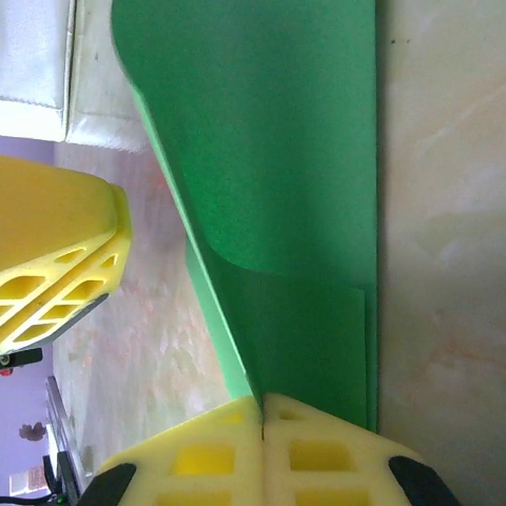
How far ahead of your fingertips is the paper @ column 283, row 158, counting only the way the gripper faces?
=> About 0.8in.
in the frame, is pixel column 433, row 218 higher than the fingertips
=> Yes.
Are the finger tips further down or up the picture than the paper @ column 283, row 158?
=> Down.
